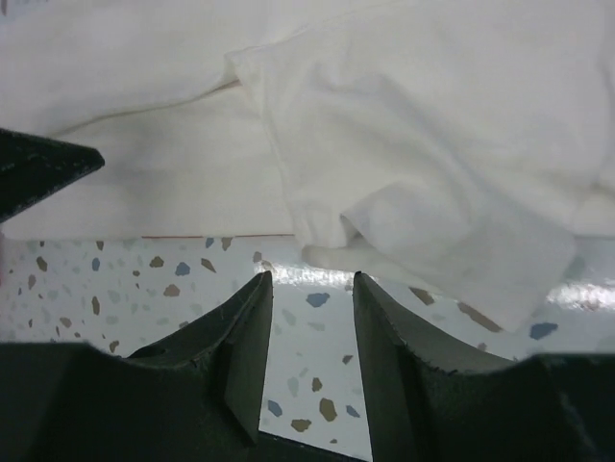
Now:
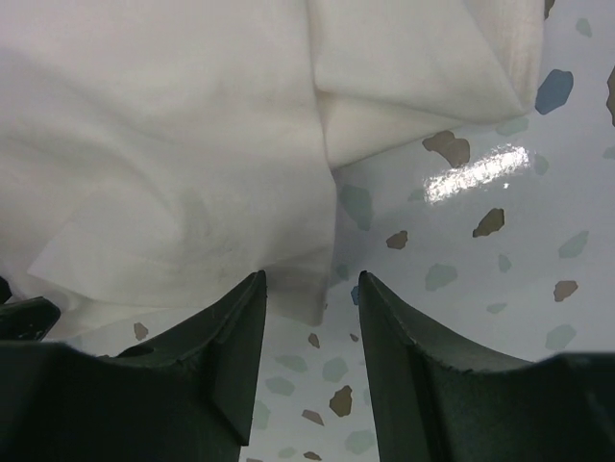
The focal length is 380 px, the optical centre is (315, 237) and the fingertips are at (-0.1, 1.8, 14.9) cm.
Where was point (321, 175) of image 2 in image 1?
[566, 237]
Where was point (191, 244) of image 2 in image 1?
[466, 244]
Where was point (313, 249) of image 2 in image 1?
[537, 280]
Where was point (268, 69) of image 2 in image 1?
[566, 156]
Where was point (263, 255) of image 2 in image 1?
[502, 271]
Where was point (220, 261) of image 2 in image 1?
[473, 262]
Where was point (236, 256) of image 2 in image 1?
[485, 264]
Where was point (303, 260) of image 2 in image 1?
[526, 287]
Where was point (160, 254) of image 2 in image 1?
[442, 241]
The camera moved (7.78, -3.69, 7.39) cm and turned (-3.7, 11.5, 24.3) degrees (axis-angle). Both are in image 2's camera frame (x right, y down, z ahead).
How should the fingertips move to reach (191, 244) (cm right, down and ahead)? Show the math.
Match in image 1: (466, 244)
Lens distortion: small
Corrected for the turn = (466, 244) rotated by (3.7, -11.5, -24.3) degrees = (371, 176)
Parallax in x = 371 − 191 = 180 px
Pixels from centre = 371 − 315 = 56 px
Depth = (focal length × move right − pixels from centre × move ahead) ÷ parallax = (380 × 7.78 − 56 × 7.39) ÷ 180 = (2956.4 − 413.84) ÷ 180 = 2542.56 ÷ 180 = 14.1 cm
Right of the camera = (x − centre x) × depth ÷ focal length = (191 − 315) × 14.1 ÷ 380 = -4.6 cm
Down from the camera = (y − centre y) × depth ÷ focal length = (244 − 237) × 14.1 ÷ 380 = 0.3 cm
Offset = (right, down, depth) − fingertips = (-4.6, 0.3, 14.1) − (-0.1, 1.8, 14.9) = (-4.5, -1.5, -0.8) cm
Would closing now pinch that exact spot? maybe
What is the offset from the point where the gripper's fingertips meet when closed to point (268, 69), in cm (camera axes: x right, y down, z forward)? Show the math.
Match in image 1: (566, 156)
Lens distortion: small
Corrected for the turn = (566, 156) rotated by (3.7, -11.5, -24.3) degrees = (420, 64)
Parallax in x = 420 − 268 = 152 px
Pixels from centre = 420 − 315 = 105 px
Depth = (focal length × move right − pixels from centre × move ahead) ÷ parallax = (380 × 7.78 − 105 × 7.39) ÷ 152 = (2956.4 − 775.95) ÷ 152 = 2180.45 ÷ 152 = 14.3 cm
Right of the camera = (x − centre x) × depth ÷ focal length = (268 − 315) × 14.3 ÷ 380 = -1.8 cm
Down from the camera = (y − centre y) × depth ÷ focal length = (69 − 237) × 14.3 ÷ 380 = -6.3 cm
Offset = (right, down, depth) − fingertips = (-1.8, -6.3, 14.3) − (-0.1, 1.8, 14.9) = (-1.7, -8.1, -0.6) cm
Would closing now pinch that exact spot? no
